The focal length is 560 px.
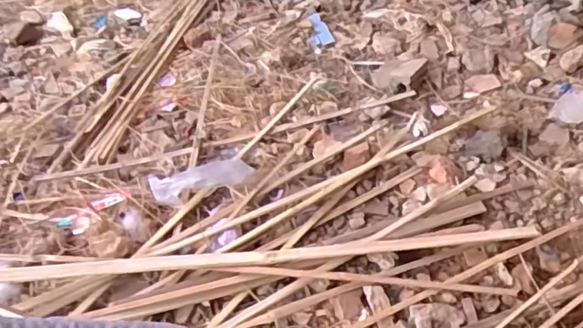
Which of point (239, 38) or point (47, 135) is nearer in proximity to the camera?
point (47, 135)

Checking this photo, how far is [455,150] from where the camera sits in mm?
1247

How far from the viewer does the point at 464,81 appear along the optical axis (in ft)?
4.862

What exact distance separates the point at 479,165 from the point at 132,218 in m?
0.743

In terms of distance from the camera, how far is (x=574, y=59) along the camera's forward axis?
1.486 m

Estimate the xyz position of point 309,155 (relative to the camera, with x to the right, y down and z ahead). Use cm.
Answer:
(4.1, -1.8, 125.6)

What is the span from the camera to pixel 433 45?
5.219 feet

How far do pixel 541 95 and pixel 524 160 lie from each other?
287 millimetres

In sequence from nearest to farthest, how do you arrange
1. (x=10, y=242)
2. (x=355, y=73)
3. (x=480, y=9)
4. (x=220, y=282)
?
(x=220, y=282) < (x=10, y=242) < (x=355, y=73) < (x=480, y=9)

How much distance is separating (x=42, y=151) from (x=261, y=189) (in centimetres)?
56.0

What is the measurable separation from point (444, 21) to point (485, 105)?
0.439 metres

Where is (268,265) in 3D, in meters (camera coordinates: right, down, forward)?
(-0.041, 0.181, 0.997)

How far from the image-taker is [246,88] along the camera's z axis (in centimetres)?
143.3

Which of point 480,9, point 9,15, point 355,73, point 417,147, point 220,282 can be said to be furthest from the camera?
point 9,15

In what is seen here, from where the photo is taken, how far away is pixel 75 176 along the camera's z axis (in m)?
1.218

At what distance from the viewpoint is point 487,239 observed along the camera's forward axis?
1063mm

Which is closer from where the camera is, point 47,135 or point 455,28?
point 47,135

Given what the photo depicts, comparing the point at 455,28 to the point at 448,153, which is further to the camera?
the point at 455,28

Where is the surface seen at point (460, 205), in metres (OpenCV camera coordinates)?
(0.340, 0.084, 1.120)

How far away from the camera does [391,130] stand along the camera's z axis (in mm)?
1319

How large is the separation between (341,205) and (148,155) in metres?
0.473

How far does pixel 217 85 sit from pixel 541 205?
82.1cm

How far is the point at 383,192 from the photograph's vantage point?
1.166 meters
